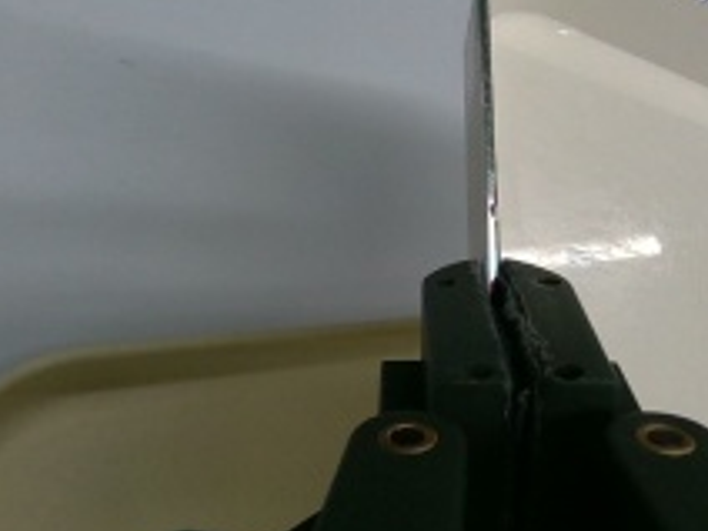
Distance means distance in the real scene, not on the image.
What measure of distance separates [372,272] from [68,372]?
105mm

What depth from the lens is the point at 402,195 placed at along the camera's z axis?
26.6 centimetres

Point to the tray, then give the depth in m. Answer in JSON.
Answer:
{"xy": [138, 462], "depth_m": 0.171}

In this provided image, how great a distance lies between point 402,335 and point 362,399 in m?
0.023

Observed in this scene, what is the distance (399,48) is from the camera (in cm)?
30.8

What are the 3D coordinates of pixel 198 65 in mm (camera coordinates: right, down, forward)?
(-51, -66, 247)

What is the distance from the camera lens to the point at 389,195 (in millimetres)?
263

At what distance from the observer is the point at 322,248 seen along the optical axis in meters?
0.236

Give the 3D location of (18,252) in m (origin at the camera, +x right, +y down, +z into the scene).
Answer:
(-0.082, -0.003, 0.188)

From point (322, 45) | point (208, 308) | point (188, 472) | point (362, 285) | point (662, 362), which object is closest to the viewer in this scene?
point (662, 362)

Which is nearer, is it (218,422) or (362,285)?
(218,422)

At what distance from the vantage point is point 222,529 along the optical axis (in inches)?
6.80

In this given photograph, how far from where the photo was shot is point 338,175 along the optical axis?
255mm

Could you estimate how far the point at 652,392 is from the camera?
0.126 m

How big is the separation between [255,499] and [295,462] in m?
0.015

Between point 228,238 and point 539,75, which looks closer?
point 539,75

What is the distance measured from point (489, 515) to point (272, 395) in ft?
0.420

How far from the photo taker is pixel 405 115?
0.289 meters
